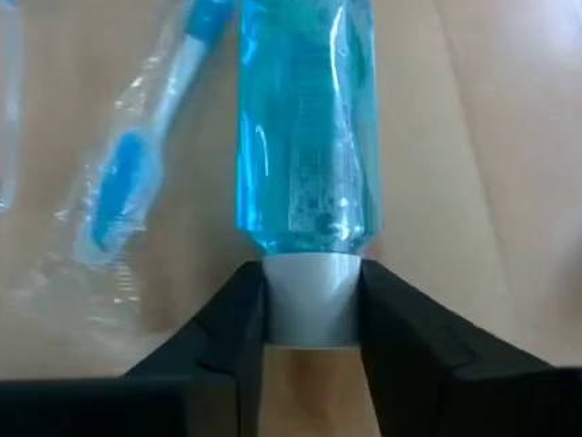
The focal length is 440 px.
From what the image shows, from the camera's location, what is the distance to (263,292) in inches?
3.50

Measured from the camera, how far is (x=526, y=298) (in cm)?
11.8

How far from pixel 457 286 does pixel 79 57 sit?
0.373 feet

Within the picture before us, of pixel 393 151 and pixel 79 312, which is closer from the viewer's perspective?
pixel 79 312

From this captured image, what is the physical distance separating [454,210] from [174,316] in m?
0.08

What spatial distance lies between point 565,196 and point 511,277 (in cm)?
2.9

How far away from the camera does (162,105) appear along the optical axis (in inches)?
4.39

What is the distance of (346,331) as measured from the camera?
3.64 inches

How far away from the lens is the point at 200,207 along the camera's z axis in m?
0.11

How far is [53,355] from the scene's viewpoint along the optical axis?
97 mm

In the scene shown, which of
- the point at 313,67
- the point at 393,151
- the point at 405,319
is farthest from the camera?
the point at 393,151

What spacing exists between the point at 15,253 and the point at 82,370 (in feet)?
0.10

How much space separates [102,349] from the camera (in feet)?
0.32

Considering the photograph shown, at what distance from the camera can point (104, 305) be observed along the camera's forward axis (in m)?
0.10

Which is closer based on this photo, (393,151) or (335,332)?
(335,332)

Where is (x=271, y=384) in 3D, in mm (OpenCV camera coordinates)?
(-5, 39, 104)

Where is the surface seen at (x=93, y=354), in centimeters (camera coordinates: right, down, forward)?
(-4.5, 3.1, 9.8)

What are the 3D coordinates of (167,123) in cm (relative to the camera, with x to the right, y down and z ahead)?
(-3.1, -2.4, 11.1)

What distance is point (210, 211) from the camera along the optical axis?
0.11 m

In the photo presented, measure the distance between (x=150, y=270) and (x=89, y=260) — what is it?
1.4 centimetres

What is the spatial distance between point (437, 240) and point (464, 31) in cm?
6.4

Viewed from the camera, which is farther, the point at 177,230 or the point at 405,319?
the point at 177,230

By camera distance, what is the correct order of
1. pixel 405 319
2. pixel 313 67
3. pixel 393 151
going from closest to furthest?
pixel 405 319, pixel 313 67, pixel 393 151
